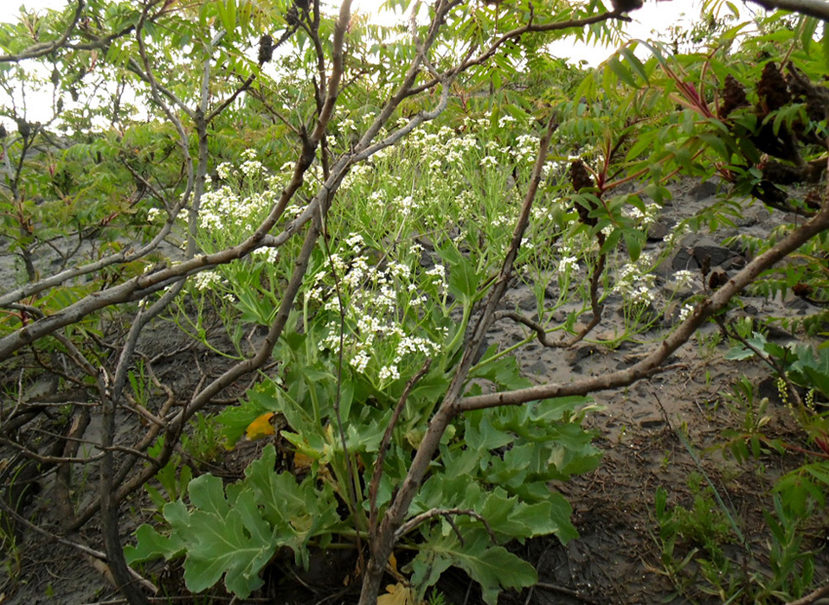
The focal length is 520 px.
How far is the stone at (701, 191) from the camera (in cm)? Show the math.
Edge pixels: (689, 196), (717, 184)
Physical size ≈ 24.8 cm
Size in the image = √((717 − 689)² + (196 − 184)²) = 30 px
Distance from the camera = focal length × physical size ÷ size in the image = 520 × 24.8 ÷ 30 = 429.9 cm
